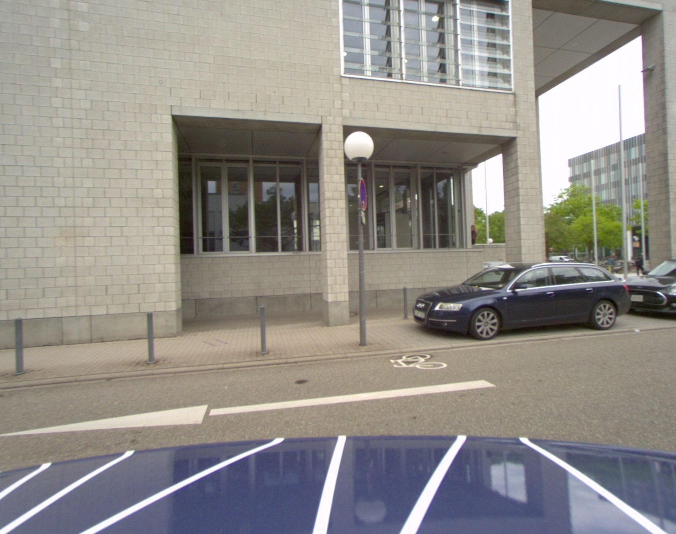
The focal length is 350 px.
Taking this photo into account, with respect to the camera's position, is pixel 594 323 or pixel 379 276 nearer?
pixel 594 323

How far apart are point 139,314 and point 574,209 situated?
58.7 m

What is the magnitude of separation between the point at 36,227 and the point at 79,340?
2.35 m

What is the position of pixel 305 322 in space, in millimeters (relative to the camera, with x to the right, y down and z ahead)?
(-884, 1518, 9802)

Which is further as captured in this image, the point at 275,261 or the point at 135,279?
the point at 275,261

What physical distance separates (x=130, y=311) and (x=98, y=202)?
2305 millimetres

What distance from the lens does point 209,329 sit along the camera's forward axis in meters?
9.08

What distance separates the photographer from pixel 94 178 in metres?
7.19

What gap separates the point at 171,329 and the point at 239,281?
9.81 feet

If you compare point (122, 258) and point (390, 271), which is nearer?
point (122, 258)

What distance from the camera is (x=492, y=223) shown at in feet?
111

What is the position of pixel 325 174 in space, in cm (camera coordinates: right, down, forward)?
(-28, -216, 824)

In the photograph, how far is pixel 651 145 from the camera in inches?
434

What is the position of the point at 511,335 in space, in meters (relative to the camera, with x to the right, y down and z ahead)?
(3.40, 1.33, 6.89)

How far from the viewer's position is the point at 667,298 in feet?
27.0

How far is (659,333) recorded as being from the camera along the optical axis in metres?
7.69

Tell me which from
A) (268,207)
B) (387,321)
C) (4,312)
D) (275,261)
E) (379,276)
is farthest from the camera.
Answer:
(268,207)

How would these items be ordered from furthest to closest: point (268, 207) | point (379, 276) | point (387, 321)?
point (268, 207), point (379, 276), point (387, 321)

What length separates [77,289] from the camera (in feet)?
23.5

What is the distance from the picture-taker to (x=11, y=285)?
22.7 ft

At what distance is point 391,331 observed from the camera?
8.27 m

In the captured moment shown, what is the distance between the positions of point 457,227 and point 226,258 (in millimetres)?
7963

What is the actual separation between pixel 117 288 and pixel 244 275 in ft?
11.7
